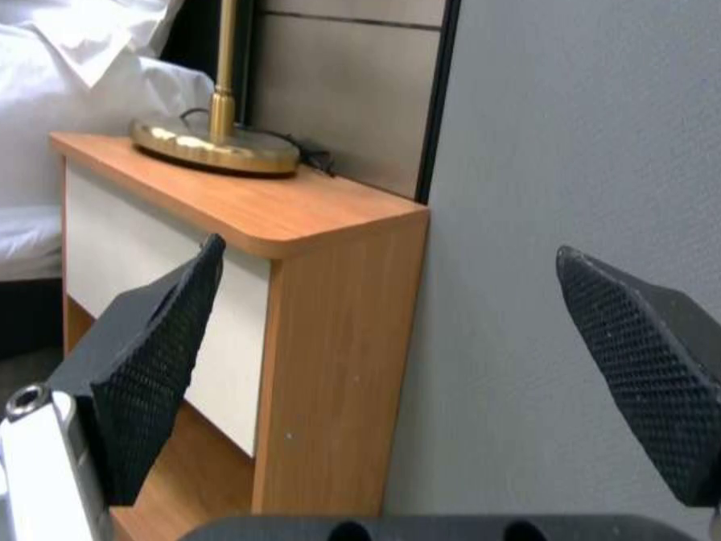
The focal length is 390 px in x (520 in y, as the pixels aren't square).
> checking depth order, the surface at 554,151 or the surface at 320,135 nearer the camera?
the surface at 554,151
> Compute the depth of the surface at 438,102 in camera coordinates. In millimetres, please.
497 mm
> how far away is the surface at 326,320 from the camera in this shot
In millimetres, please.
349 mm
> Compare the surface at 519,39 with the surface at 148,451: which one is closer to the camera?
the surface at 148,451
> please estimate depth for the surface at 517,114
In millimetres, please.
446 mm
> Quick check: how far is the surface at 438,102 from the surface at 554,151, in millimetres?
147 mm
